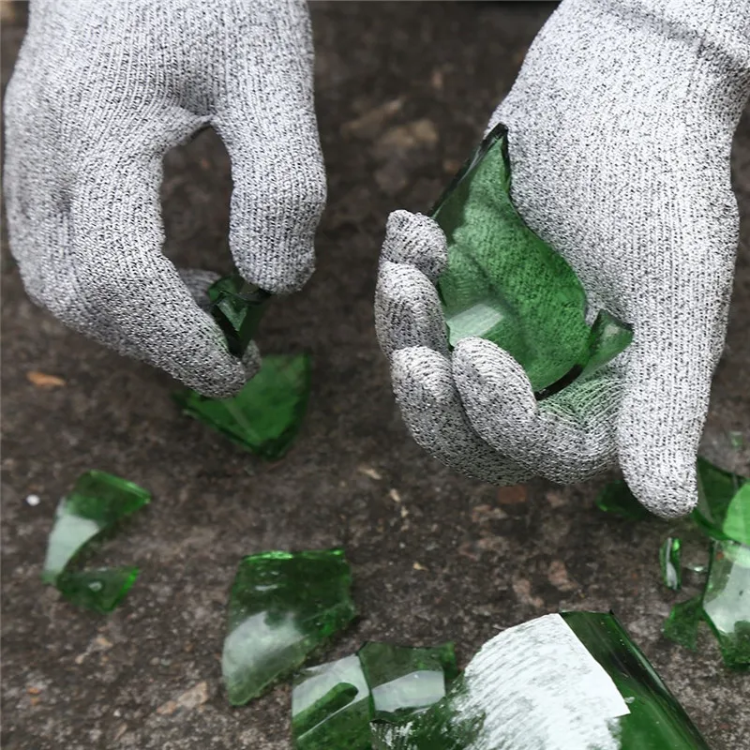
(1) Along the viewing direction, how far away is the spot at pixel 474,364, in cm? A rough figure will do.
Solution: 34
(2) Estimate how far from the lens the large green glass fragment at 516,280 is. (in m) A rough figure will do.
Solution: 0.40
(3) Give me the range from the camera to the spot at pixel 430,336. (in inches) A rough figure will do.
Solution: 15
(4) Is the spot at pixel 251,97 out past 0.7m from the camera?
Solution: No.
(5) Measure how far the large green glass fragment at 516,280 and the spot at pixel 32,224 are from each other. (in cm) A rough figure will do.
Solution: 15
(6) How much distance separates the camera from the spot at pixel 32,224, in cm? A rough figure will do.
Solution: 41
